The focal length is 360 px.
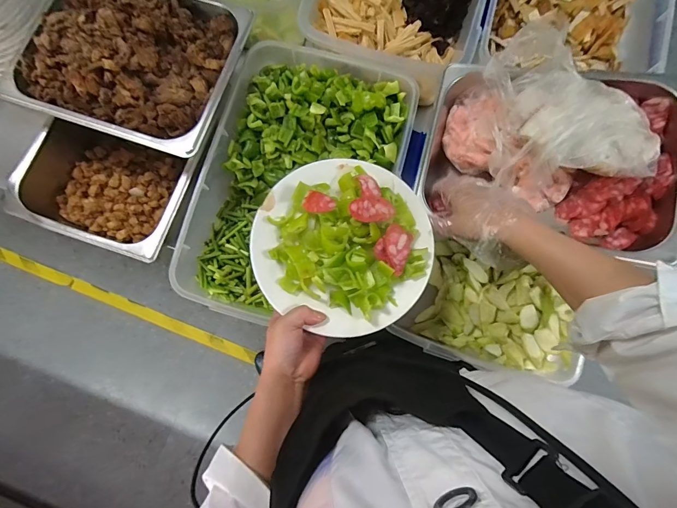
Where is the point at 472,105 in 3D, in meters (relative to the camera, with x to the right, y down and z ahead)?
(0.205, -0.227, 0.553)

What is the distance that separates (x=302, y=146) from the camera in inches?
22.31

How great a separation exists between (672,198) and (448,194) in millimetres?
270

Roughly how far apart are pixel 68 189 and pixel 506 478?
73.3 cm

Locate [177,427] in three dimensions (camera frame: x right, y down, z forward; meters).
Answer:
(-0.607, 0.657, 1.366)

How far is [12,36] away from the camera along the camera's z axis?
0.61m

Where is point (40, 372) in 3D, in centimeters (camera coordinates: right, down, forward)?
(-112.6, 44.6, 136.5)

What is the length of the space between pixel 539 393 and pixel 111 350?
1565 millimetres

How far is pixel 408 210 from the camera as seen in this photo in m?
0.46

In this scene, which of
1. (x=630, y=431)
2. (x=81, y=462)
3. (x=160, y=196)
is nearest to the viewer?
(x=630, y=431)

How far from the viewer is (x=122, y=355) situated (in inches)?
55.04

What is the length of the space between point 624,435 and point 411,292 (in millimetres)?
254

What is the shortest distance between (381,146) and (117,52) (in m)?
0.41

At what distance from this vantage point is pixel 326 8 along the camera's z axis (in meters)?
0.60

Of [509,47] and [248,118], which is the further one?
[248,118]

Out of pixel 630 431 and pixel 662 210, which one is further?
pixel 662 210

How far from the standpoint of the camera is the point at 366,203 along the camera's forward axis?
41.8 centimetres

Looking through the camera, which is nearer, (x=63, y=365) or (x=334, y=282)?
(x=334, y=282)

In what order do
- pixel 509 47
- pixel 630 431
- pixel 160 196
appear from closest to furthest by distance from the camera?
pixel 630 431, pixel 509 47, pixel 160 196

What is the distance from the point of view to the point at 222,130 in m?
0.54

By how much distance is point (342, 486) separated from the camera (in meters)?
0.22

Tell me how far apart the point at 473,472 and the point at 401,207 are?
310 mm

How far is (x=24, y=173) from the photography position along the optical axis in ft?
1.90
